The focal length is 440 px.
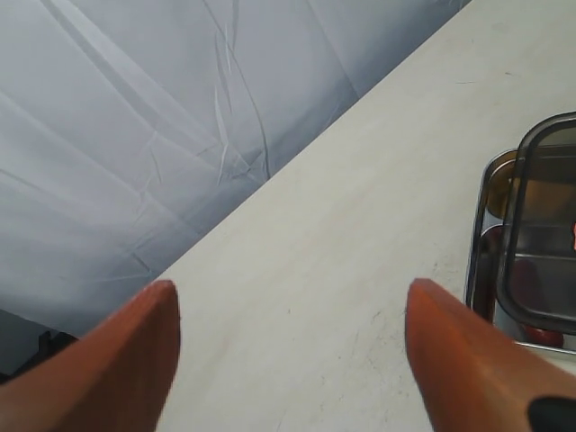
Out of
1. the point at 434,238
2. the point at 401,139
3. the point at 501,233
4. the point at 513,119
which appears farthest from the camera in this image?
the point at 401,139

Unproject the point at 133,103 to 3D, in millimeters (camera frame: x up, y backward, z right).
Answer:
(135, -649, -223)

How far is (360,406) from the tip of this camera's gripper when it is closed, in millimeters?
412

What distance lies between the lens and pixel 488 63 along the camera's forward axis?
0.672m

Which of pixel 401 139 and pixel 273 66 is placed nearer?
pixel 401 139

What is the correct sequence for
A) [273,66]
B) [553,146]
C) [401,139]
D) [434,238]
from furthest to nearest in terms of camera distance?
[273,66], [401,139], [434,238], [553,146]

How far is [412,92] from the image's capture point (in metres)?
0.715

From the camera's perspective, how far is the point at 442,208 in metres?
0.565

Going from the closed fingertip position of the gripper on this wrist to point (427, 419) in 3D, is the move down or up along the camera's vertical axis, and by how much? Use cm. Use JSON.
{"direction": "down", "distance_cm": 18.8}

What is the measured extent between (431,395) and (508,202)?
1.339 ft

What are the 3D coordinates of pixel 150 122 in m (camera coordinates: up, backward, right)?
(0.111, -0.678, -0.207)

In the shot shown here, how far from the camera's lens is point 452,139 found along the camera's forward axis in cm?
62.0

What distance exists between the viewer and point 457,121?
63.5 cm

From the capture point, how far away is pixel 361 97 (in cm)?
84.5

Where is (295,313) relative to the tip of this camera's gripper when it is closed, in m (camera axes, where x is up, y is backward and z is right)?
(-0.122, -0.461, 0.010)

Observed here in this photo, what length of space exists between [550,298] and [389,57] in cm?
52.8

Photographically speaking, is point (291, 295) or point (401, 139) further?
point (401, 139)

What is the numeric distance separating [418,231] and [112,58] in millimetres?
464

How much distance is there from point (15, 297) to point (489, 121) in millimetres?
781

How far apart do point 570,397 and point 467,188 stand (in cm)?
53.3

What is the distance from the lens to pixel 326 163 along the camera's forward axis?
0.717 meters

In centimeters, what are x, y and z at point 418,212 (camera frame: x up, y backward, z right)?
(-2.2, -57.8, 17.2)

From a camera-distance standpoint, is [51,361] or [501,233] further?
[501,233]

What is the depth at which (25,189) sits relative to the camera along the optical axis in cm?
64.3

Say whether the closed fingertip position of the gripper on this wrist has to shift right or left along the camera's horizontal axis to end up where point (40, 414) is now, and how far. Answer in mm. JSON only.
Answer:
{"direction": "left", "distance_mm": 36}

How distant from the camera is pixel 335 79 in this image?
794mm

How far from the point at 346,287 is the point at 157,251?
407 millimetres
